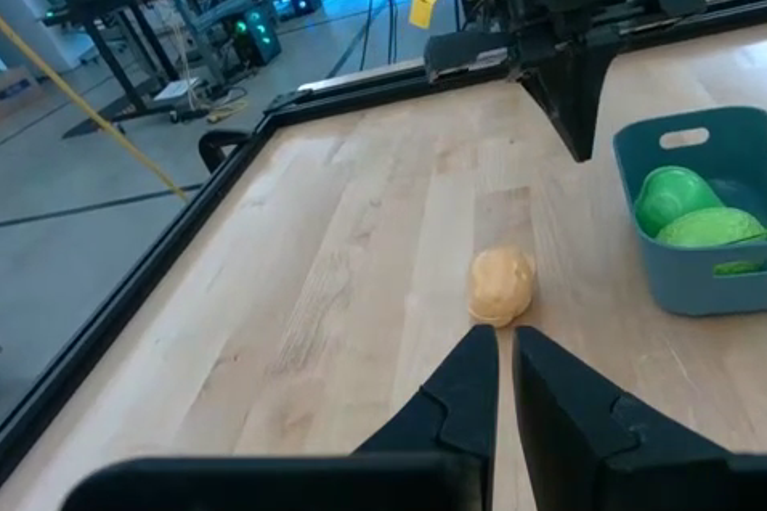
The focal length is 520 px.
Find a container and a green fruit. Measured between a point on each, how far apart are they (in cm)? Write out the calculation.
Container: at (732, 159), depth: about 36.5 cm
Green fruit: at (677, 193), depth: about 32.7 cm
Difference across the image: about 6.3 cm
Depth difference = 36.5 - 32.7 = 3.8 cm
Distance = sqrt(difference across the image^2 + depth difference^2) = sqrt(6.3^2 + 3.8^2) = 7.4 cm
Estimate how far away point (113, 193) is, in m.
3.095
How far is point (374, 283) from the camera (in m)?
0.403
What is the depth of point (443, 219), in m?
0.451
